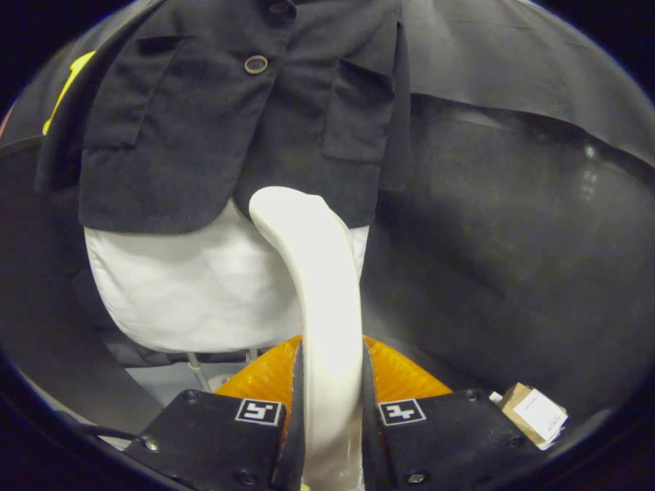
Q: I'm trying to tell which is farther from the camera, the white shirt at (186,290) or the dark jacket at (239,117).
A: The white shirt
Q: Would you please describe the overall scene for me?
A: A dark jacket with buttons and pockets hangs over a white garment against a dark, curved backdrop. In the foreground, a smooth, curved white object rises up between the black and orange parts of a gripper. A small tan object with a white label is at the lower right.
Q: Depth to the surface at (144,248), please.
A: 0.179 m
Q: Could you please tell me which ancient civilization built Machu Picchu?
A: The Inca
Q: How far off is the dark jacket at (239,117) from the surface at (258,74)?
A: 0.054 m
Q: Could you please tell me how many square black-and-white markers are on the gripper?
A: There are two square black-and-white markers on the gripper.
